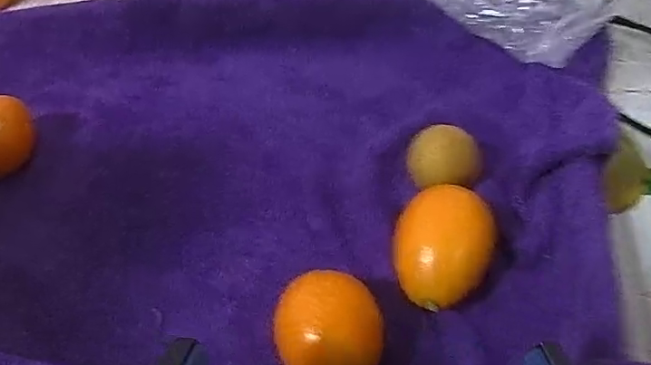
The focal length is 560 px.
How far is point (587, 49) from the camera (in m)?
0.237
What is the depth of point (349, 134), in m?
0.237
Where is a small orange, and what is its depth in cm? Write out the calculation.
Location: (327, 315)
Edge pixels: (273, 330), (383, 330)
Apparent size = 383 - 273 = 110 px
True size ≈ 3.2 cm
Depth = focal length * true size / apparent size = 560 * 3.2 / 110 = 16.3 cm
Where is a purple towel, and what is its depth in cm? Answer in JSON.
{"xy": [221, 139], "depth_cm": 23.8}
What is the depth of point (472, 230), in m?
0.174
